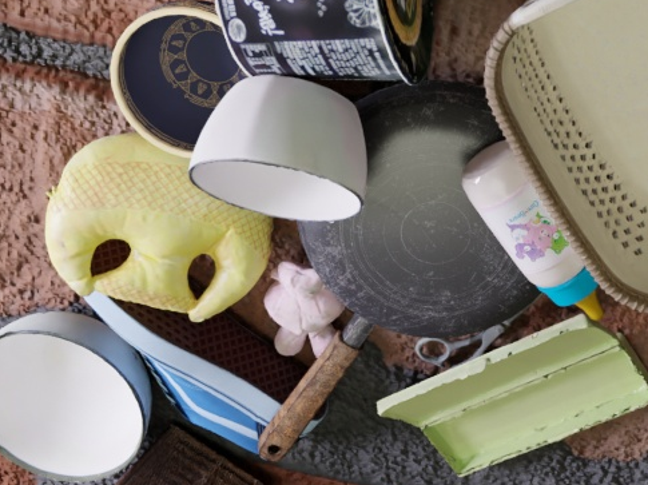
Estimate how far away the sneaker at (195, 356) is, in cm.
98.3
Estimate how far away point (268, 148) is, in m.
0.762
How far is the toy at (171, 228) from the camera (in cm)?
90.7
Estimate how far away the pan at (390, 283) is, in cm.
89.8
